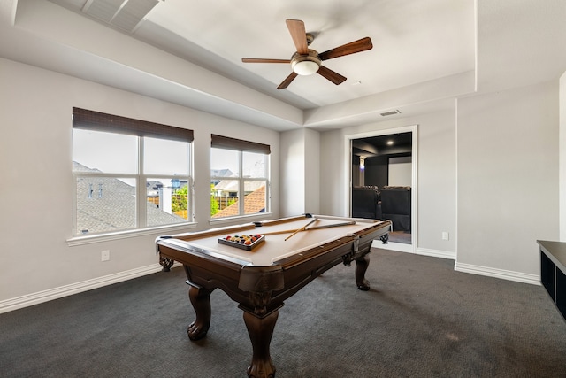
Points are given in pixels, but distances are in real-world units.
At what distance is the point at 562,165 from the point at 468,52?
163 cm

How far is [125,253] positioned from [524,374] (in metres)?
3.79

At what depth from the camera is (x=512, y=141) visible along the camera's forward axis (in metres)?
3.04

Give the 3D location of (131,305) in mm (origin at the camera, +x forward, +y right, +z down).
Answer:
(2357, -1463, 1126)

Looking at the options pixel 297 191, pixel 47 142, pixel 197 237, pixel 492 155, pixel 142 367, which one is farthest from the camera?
pixel 297 191

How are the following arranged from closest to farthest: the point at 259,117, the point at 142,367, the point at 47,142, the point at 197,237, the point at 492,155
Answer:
the point at 142,367 → the point at 197,237 → the point at 47,142 → the point at 492,155 → the point at 259,117

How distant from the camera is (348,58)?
116 inches

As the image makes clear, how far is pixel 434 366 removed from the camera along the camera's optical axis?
155 centimetres

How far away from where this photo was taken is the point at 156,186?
343 centimetres

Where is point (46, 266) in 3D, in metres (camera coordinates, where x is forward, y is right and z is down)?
(2.51, -2.43, 0.79)

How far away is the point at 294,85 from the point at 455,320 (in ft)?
11.2

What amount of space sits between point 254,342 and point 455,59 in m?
3.63

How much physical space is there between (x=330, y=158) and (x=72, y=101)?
13.9 feet

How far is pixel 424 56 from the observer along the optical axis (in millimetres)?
2871

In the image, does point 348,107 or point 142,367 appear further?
point 348,107

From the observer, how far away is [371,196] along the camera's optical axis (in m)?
5.16

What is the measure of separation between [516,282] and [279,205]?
382cm

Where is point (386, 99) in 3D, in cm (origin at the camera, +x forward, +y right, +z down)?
(388, 165, -142)

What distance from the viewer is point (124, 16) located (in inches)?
83.8

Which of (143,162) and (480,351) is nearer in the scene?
(480,351)

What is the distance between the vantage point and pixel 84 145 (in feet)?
9.32

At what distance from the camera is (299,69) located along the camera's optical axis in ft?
7.74

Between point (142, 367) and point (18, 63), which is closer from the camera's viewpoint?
point (142, 367)
